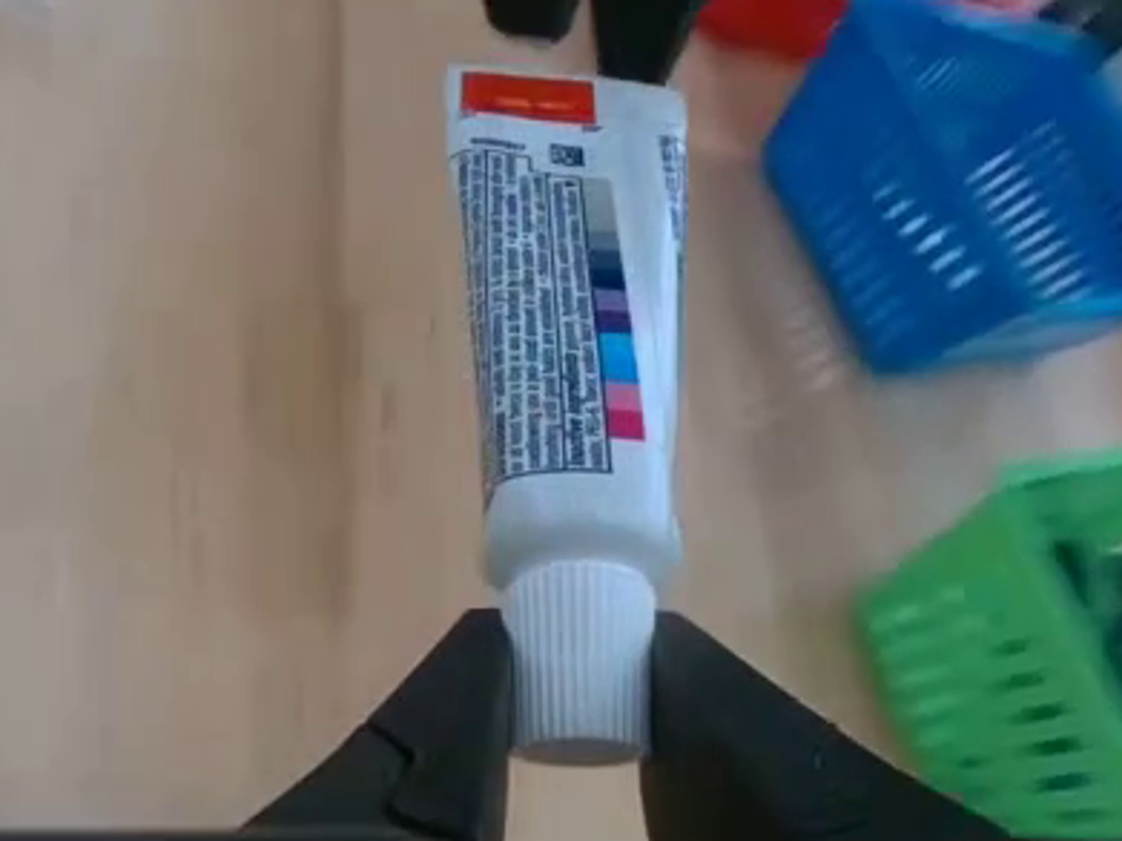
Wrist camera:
(1) What would you say the width of the white toothpaste tube at (563, 308) is, in cm?
Solution: 2.2 cm
(2) Please tell me the depth of the white toothpaste tube at (563, 308) as seen from the camera.
1. 6.0 cm
2. 11.3 cm
Solution: 2
